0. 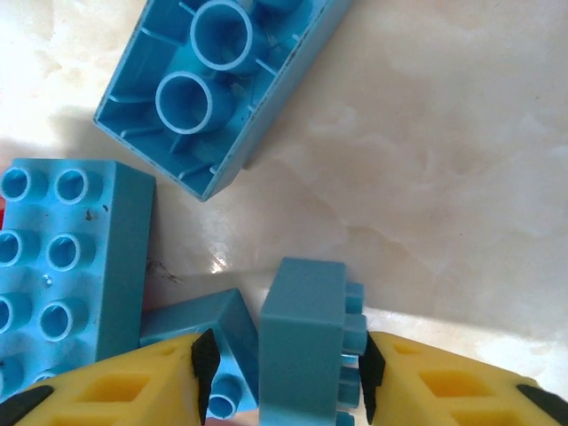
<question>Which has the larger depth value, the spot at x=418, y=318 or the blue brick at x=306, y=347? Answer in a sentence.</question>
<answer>I think the spot at x=418, y=318.</answer>
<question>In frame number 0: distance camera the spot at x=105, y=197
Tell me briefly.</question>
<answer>Roughly 8.6 cm from the viewpoint.</answer>
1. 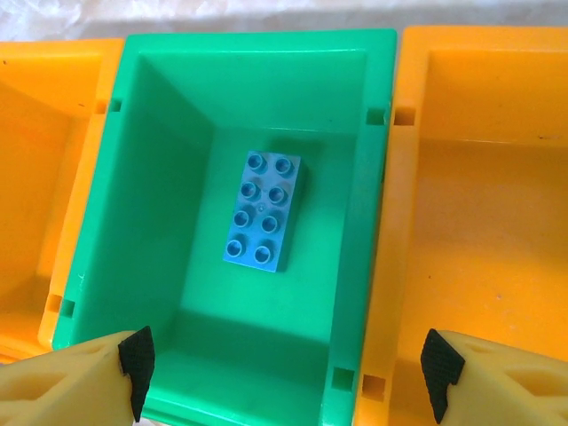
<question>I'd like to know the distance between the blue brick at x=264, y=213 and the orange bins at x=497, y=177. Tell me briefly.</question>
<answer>About 12.2 cm, straight-line.</answer>
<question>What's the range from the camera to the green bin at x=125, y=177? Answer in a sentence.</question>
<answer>It's about 15.7 cm away.</answer>
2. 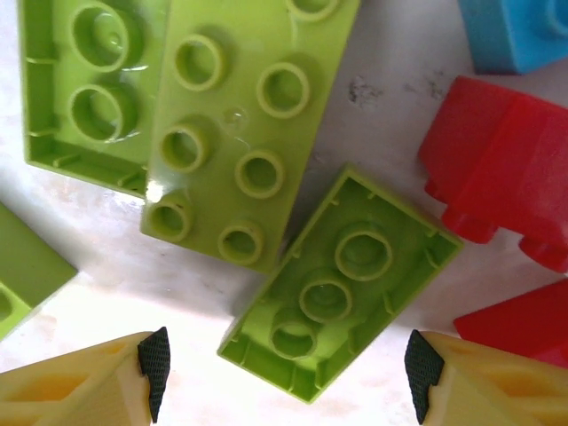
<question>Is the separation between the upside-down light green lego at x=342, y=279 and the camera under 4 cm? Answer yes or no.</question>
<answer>No.</answer>
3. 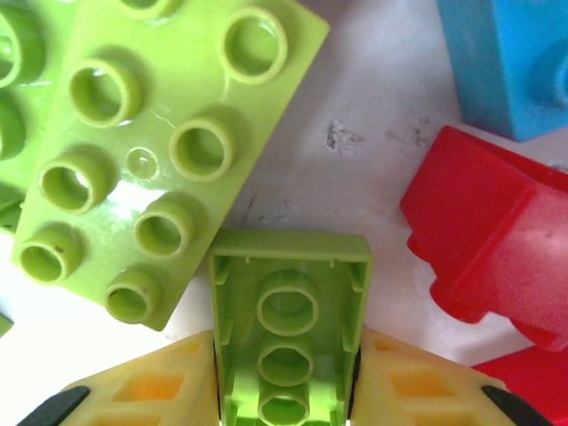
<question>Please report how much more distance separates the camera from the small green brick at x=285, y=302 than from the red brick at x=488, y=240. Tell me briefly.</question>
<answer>About 3.1 cm.</answer>
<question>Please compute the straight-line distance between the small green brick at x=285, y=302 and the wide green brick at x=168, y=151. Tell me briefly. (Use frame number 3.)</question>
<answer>Around 4.3 cm.</answer>
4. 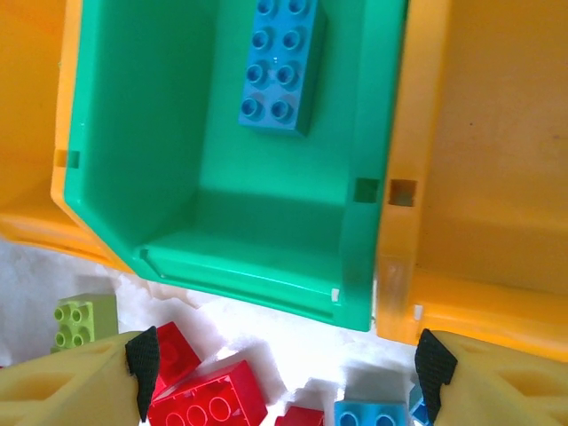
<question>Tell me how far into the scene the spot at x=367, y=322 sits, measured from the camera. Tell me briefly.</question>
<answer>Depth: 13.6 cm.</answer>
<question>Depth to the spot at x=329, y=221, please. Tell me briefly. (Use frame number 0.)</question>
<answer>10.1 cm, roughly.</answer>
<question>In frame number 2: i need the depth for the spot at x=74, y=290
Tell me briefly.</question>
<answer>Looks like 11.4 cm.</answer>
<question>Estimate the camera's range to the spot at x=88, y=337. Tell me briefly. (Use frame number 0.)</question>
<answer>Approximately 8.3 cm.</answer>
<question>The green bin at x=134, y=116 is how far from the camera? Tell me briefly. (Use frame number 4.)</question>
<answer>Roughly 15.4 cm from the viewpoint.</answer>
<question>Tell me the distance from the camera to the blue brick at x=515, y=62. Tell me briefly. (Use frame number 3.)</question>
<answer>Around 4.8 cm.</answer>
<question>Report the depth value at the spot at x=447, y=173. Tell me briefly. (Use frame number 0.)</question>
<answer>Around 9.1 cm.</answer>
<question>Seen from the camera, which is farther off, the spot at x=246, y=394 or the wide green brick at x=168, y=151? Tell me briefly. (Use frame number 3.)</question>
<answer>The spot at x=246, y=394, I'd say.</answer>
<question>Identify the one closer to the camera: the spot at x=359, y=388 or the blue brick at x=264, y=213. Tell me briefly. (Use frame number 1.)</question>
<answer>Looks like the spot at x=359, y=388.</answer>
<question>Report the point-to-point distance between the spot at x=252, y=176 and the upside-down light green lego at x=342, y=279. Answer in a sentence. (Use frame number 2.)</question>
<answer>That's roughly 3.6 cm.</answer>
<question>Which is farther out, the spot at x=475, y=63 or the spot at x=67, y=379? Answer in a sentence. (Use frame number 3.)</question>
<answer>My answer is the spot at x=67, y=379.</answer>
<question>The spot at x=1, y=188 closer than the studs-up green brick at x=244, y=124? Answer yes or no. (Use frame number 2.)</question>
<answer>No.</answer>
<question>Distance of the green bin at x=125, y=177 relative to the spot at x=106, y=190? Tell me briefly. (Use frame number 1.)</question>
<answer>Roughly 1.2 cm.</answer>
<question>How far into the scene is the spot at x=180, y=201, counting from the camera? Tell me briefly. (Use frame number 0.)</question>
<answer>Estimated at 10.7 cm.</answer>
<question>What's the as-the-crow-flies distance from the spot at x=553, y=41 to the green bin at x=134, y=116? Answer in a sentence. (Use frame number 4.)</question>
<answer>I get 18.0 cm.</answer>
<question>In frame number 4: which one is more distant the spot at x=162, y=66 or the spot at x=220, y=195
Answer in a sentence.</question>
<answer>The spot at x=220, y=195 is more distant.</answer>
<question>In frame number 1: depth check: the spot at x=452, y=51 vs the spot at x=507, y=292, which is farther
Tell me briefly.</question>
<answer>Looks like the spot at x=507, y=292.</answer>
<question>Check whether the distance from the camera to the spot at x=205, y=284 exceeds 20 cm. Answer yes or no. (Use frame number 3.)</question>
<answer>No.</answer>
